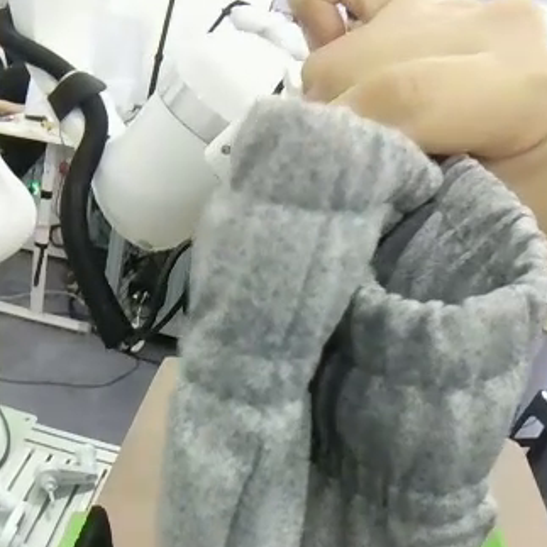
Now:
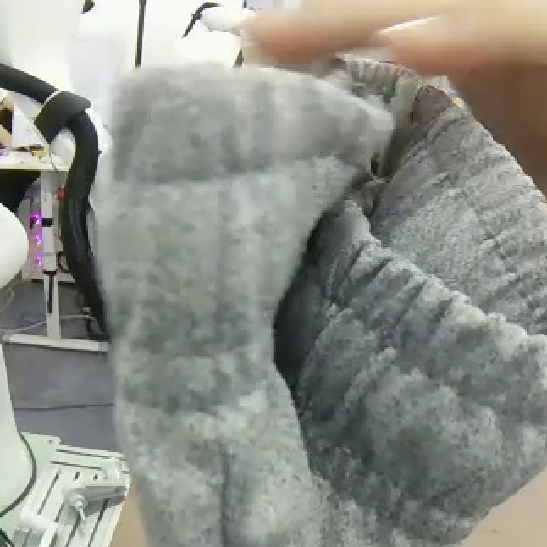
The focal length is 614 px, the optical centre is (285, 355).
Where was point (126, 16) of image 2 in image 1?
[155, 1]
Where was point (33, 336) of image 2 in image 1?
[15, 306]
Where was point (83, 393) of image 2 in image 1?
[56, 371]
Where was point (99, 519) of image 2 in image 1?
[67, 504]
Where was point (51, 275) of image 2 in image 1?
[42, 247]
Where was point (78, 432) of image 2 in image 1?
[53, 412]
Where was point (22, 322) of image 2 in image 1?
[6, 291]
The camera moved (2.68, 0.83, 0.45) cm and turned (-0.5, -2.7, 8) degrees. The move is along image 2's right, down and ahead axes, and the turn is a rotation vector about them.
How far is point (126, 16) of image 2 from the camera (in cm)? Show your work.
In image 1: (155, 1)
Lens distortion: too large to triangulate
Depth: about 215.7 cm
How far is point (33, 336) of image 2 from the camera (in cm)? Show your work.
In image 1: (15, 306)
Lens distortion: too large to triangulate
Depth: about 254.7 cm
